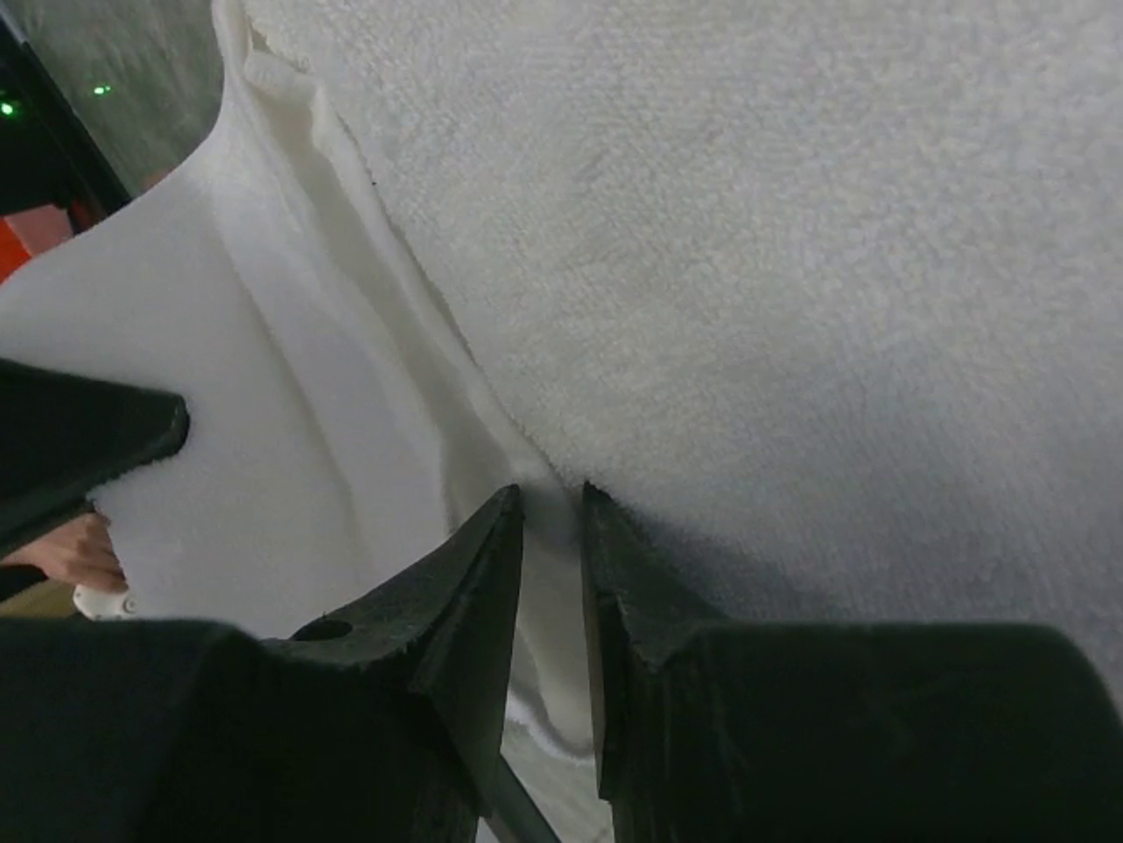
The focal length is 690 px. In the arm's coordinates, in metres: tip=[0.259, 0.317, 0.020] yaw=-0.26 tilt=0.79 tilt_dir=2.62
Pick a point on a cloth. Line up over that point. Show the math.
Cloth: at (255, 288)
Where the gripper would land: (551, 503)
Error right in the image: about -0.086 m
Error up in the image: about 0.027 m
Image right, in the arm's axes = (cos(yaw), sin(yaw)) = (cos(-0.26), sin(-0.26)) = (0.966, -0.257)
Image up, in the arm's axes = (-sin(yaw), cos(yaw)) = (0.257, 0.966)
Move = error right * image right + error up * image up = -0.086 * (0.966, -0.257) + 0.027 * (0.257, 0.966) = (-0.076, 0.048) m
Target = tip + move = (0.259, 0.317) + (-0.076, 0.048) = (0.183, 0.365) m
Distance to move = sqrt((-0.076)^2 + 0.048^2) = 0.090 m
Lined up before moving (within 0.02 m)? 0.090 >= 0.02, so no
